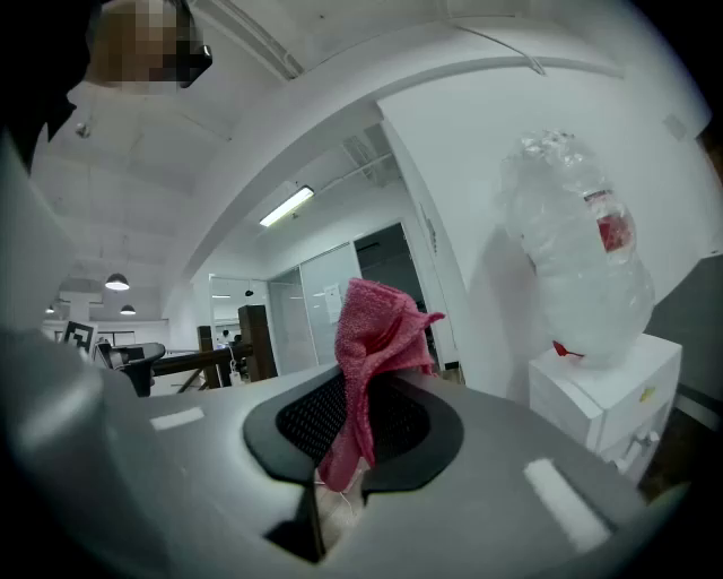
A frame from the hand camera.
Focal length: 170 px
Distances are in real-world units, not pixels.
<question>So how far is pixel (385, 164) from pixel (334, 164)?</question>
<answer>80 cm</answer>
<question>Is pixel (425, 277) farther from the camera than pixel (288, 252)?</question>
<answer>No</answer>
<question>what is distance between pixel (288, 252) and pixel (221, 318)</question>
<answer>187 cm</answer>
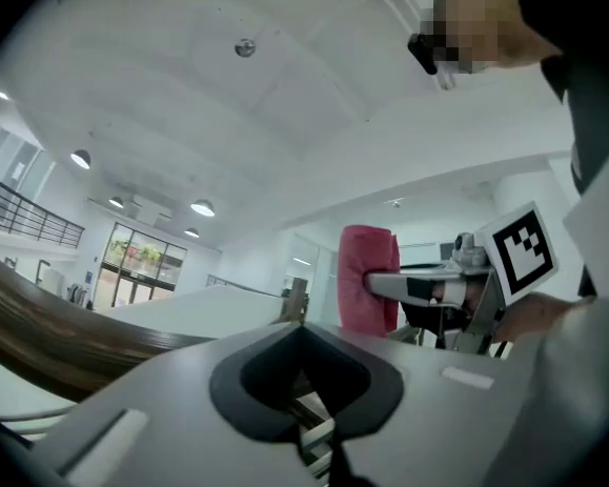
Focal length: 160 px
<question>So how far is pixel (286, 196) from pixel (383, 282)?</question>
<answer>266 cm</answer>
<question>Is pixel (296, 248) farther from the camera than pixel (440, 178)?</question>
<answer>Yes</answer>
<question>what is distance between pixel (200, 156) and pixel (440, 178)</question>
<answer>399 cm</answer>
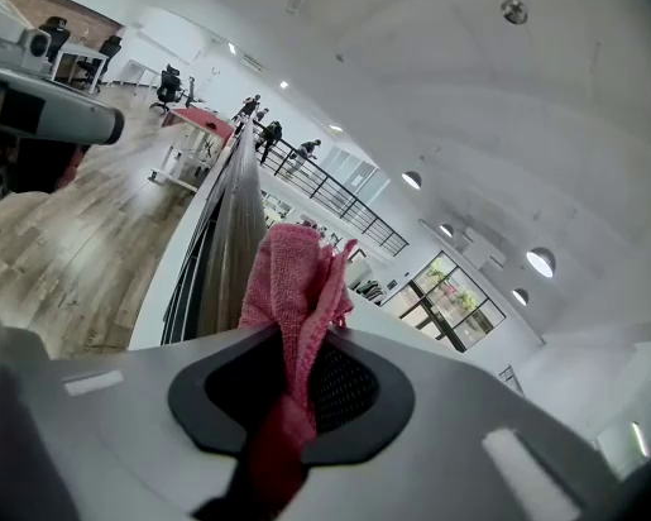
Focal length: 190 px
<question>So how far is pixel (206, 63) from pixel (201, 205)?</question>
<answer>601 cm</answer>
<question>Is pixel (201, 205) farther from the camera than pixel (206, 63)?</question>
<answer>No</answer>
<question>what is distance between pixel (430, 139) and pixel (463, 132)</question>
<answer>89 cm</answer>
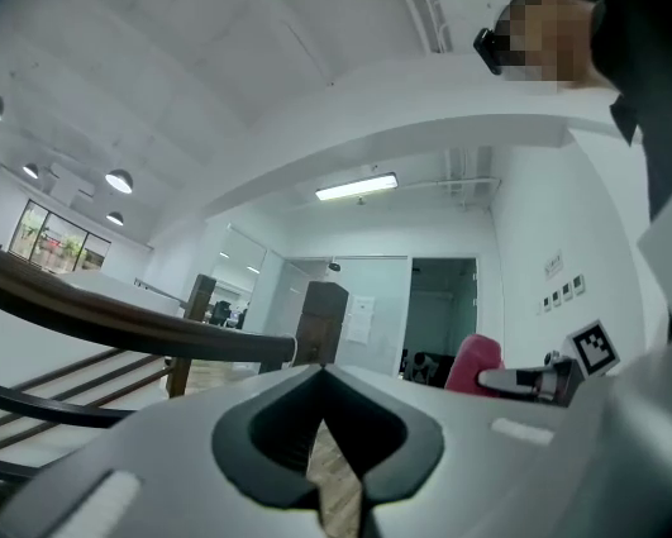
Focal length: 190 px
<question>So how far is pixel (276, 215) from pixel (328, 317)?</question>
<answer>318 cm</answer>
<question>Is pixel (343, 185) farther from the camera than pixel (328, 317)?</question>
<answer>Yes</answer>
<question>what is distance between pixel (343, 185) and pixel (172, 152)</question>
<answer>320 cm</answer>
